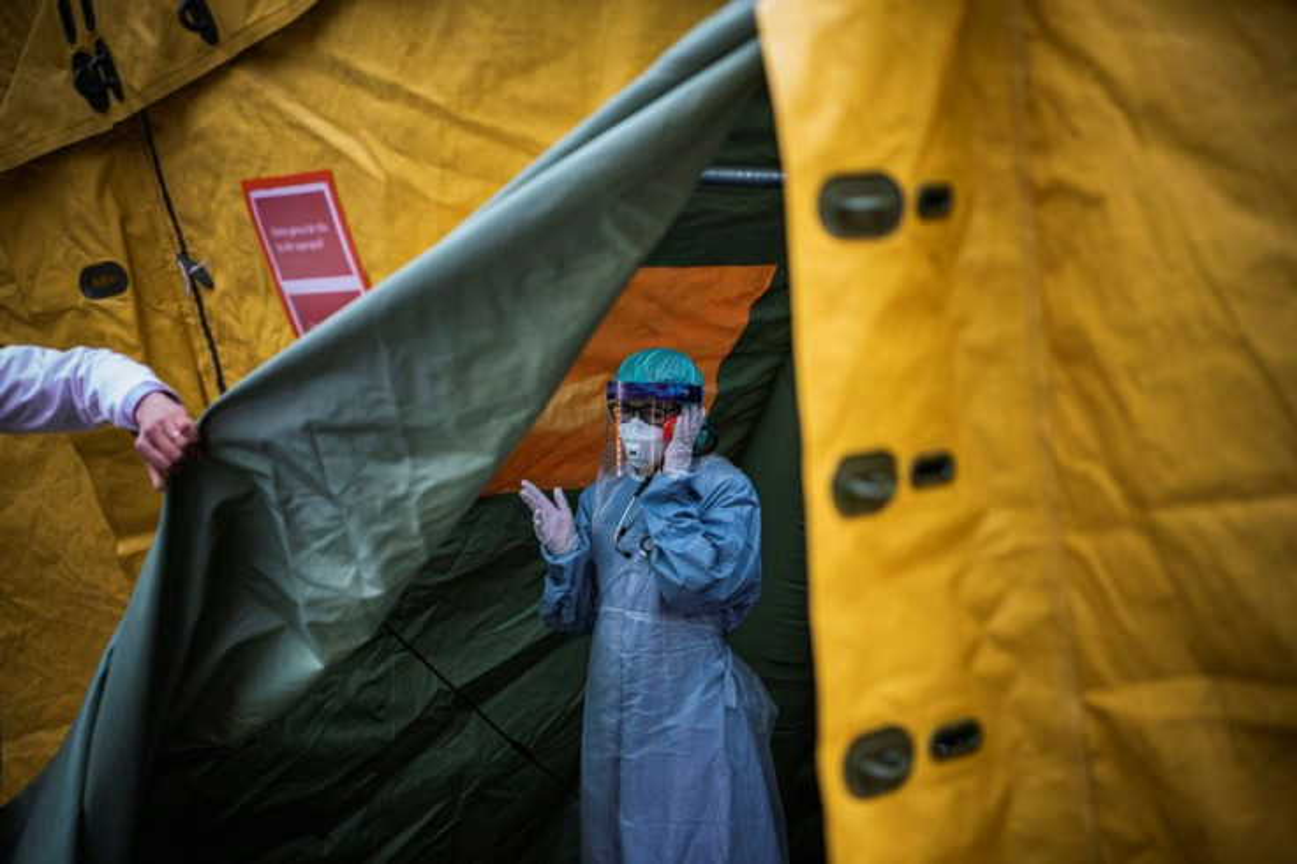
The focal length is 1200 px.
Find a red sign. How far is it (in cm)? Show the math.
Location: (305, 245)
Edge pixels: (282, 177), (330, 314)
Size in the image = √((330 - 282)² + (314 - 177)²) = 145 px
True size ≈ 30.2 cm
Depth = focal length · true size / size in the image = 1200 · 30.2 / 145 = 249.9 cm
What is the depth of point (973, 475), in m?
1.695
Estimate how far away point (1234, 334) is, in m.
1.606
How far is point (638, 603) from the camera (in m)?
2.764
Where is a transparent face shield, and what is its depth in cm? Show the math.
Location: (638, 432)
Edge pixels: (600, 503), (665, 385)
Size in the image = √((665 - 600)² + (503 - 385)²) = 135 px
True size ≈ 31.5 cm
Depth = focal length · true size / size in the image = 1200 · 31.5 / 135 = 280.0 cm
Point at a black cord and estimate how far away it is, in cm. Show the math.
Location: (185, 254)
Edge pixels: (143, 110), (224, 388)
Size in the image = √((224 - 143)² + (388 - 110)²) = 290 px
True size ≈ 63.4 cm
Depth = focal length · true size / size in the image = 1200 · 63.4 / 290 = 262.3 cm
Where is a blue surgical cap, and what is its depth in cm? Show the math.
Location: (659, 367)
Edge pixels: (619, 367), (702, 374)
Size in the image = √((702 - 619)² + (374 - 367)²) = 83 px
True size ≈ 19.5 cm
Depth = focal length · true size / size in the image = 1200 · 19.5 / 83 = 281.9 cm
